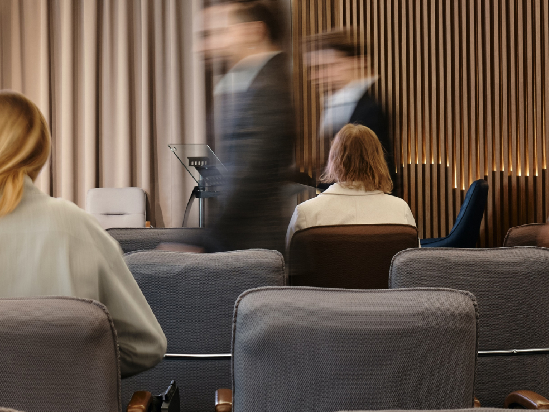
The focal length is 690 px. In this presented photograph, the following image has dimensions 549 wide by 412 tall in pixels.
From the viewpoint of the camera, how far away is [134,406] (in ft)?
4.97

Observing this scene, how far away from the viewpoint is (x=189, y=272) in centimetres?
208

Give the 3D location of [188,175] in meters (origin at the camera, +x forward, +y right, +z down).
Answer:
(7.03, -0.88, -0.32)

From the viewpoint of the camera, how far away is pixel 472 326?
4.55ft

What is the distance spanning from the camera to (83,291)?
156 cm

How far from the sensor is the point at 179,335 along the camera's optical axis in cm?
214

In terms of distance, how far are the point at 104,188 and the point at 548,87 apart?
13.1 feet

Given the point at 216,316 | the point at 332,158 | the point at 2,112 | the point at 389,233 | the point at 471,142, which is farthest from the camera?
the point at 471,142

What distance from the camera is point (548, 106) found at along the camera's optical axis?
6.20 metres

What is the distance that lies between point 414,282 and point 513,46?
4.94 metres

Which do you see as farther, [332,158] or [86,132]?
[86,132]

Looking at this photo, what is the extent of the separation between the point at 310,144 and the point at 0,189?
578 cm

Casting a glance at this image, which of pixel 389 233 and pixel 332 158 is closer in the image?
pixel 389 233

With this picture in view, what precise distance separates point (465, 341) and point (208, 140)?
573 centimetres

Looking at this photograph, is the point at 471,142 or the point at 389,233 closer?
the point at 389,233

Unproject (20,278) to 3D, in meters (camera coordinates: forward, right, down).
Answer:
(1.54, -0.58, 0.17)

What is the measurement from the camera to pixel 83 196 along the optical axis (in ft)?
23.0

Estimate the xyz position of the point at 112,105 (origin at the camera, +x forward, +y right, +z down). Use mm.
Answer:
(6937, -1654, -1027)

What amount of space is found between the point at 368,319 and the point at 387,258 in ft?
4.02

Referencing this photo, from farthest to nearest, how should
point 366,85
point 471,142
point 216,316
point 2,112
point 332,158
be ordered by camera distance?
point 471,142 → point 366,85 → point 332,158 → point 216,316 → point 2,112

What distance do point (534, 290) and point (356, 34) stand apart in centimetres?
300

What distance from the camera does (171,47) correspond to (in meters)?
6.88

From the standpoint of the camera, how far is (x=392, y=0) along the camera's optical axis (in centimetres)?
673
